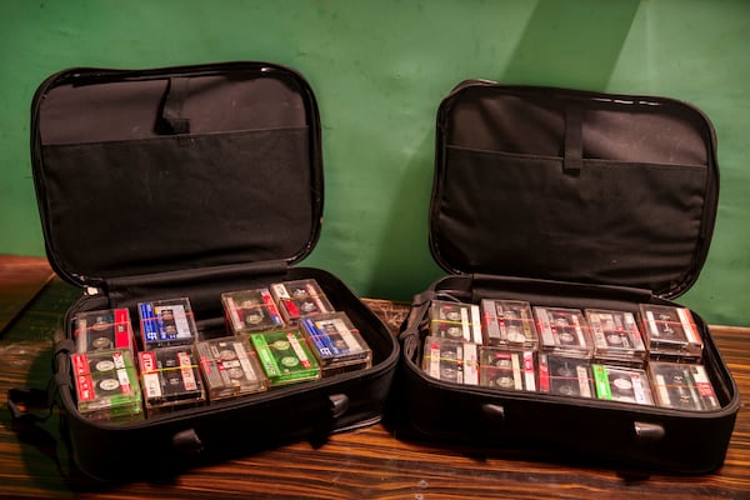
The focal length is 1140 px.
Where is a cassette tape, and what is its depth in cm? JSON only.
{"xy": [683, 386], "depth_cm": 144.7}
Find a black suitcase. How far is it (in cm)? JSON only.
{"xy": [193, 241], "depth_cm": 158.3}
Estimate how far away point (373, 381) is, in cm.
141.9
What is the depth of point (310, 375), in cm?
141.5
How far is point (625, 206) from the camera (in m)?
1.58
